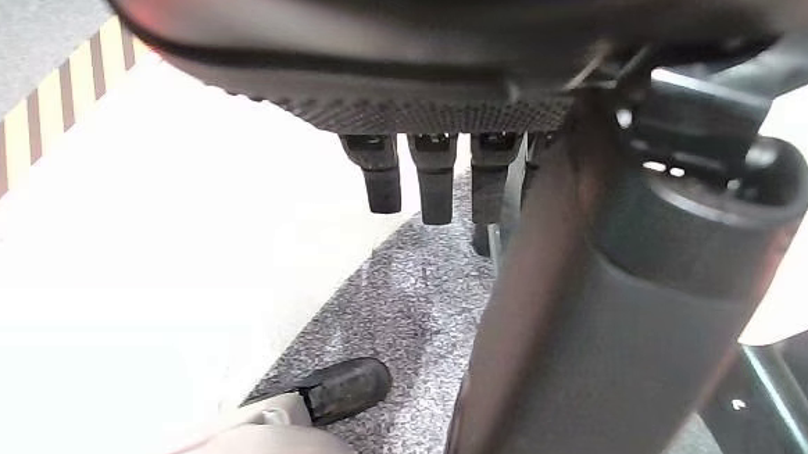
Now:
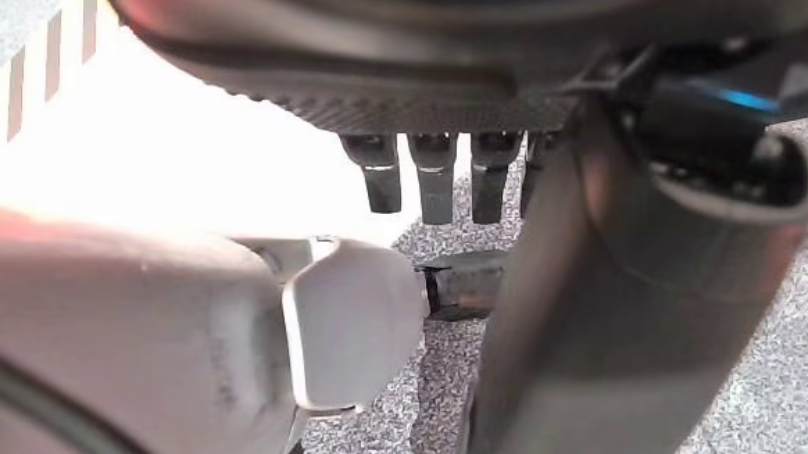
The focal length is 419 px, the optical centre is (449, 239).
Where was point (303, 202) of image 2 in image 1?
[188, 344]
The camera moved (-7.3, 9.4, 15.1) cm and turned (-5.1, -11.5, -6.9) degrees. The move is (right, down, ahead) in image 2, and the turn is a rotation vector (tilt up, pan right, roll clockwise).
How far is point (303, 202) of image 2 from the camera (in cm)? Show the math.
Match in image 1: (188, 344)
Lens distortion: small
Without the rotation = (188, 344) rotated by (5.1, 11.5, 6.9) degrees = (288, 273)
Disparity in y = 273 - 202 = 71 px
Pixels from centre = 273 - 239 = 34 px
Depth = (focal length * move down - pixels from centre * move ahead) / disparity = (419 * 9.4 - 34 * 15.1) / 71 = (3938.6 - 513.4) / 71 = 3425.2 / 71 = 48.2 cm
